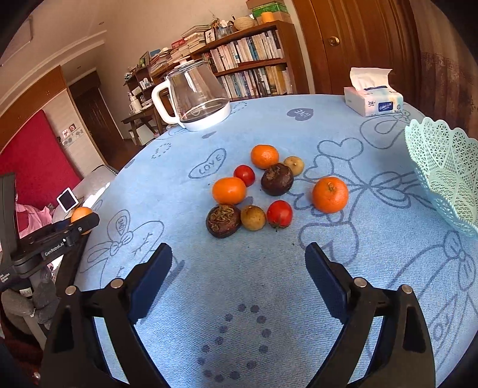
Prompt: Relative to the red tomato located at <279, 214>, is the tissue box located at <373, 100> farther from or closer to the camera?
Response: farther

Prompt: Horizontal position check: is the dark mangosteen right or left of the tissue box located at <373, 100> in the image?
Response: left

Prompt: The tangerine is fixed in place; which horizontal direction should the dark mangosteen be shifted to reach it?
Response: right

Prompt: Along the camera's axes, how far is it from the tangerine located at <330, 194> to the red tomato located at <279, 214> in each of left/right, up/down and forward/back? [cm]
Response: left 4.8cm, down 1.9cm, forward 1.4cm

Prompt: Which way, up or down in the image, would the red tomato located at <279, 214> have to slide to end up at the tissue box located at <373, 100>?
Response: up

